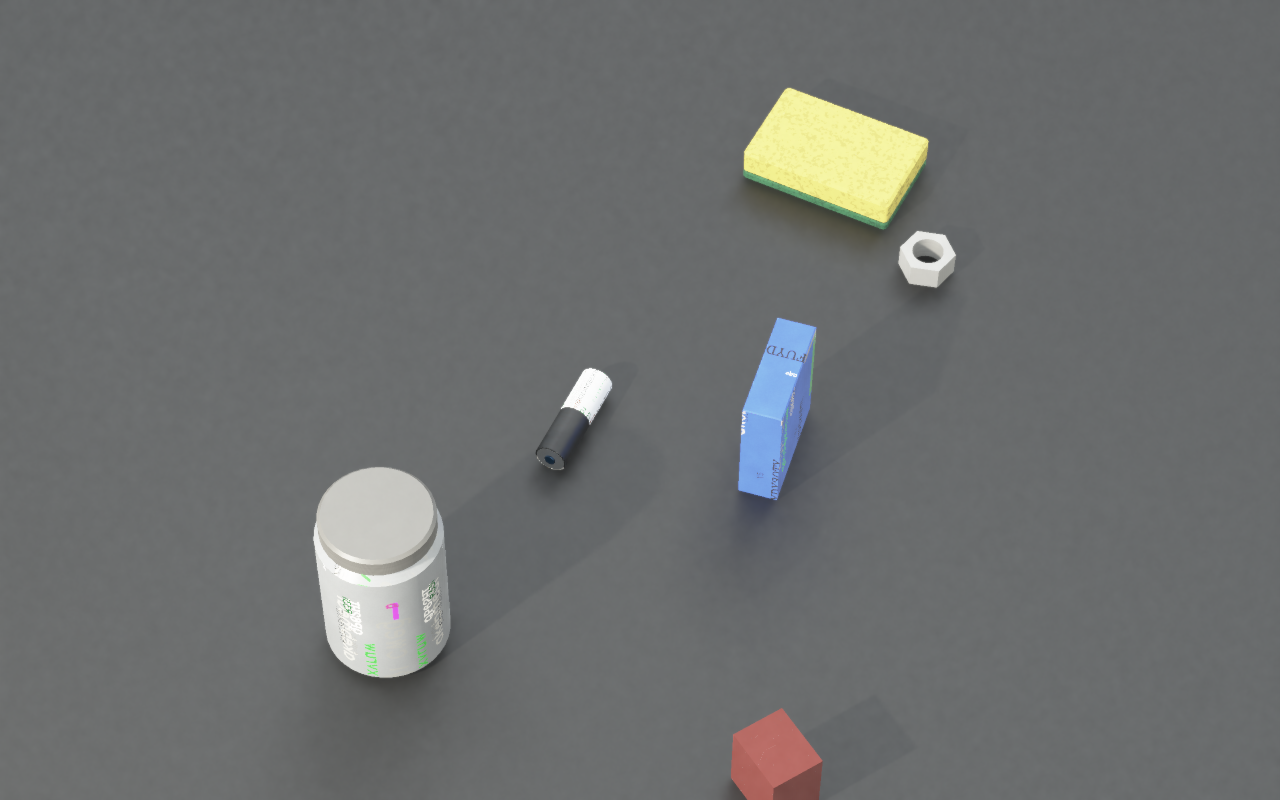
Query: Which is farther from the spot the photo was taken from, the nut @ [927, 248] or the jar @ [382, 572]?
Result: The nut
Query: camera to the spot at pixel [177, 128] longer than camera to the spot at pixel [337, 639]? Return a boolean.
Result: True
Query: Estimate the true distance between the nut @ [927, 248] and the block @ [775, 761]. Measure in m. A rough figure will do.
Result: About 0.4 m
Query: How far from the camera would you say the block @ [775, 761] is in m? A rough figure will do.
Result: About 1.8 m
Query: Does the box @ [776, 408] sit beyond the 1.2 m mark from the camera? Return a boolean.
Result: True
Query: How far from the camera would you say the spot at pixel [1177, 238] is in m? A rough figure will do.
Result: About 2.1 m
